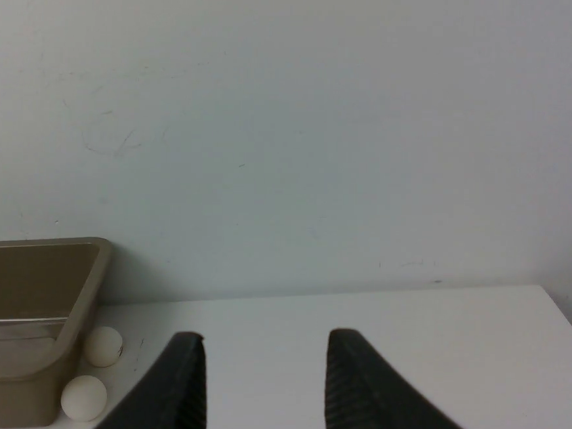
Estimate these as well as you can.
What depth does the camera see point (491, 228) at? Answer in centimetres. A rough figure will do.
68 cm.
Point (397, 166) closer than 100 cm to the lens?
Yes.
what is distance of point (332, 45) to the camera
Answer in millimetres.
577 mm.
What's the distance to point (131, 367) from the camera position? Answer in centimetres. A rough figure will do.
60 cm.
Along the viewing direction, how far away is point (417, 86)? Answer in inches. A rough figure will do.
24 in.
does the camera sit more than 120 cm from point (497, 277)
No.
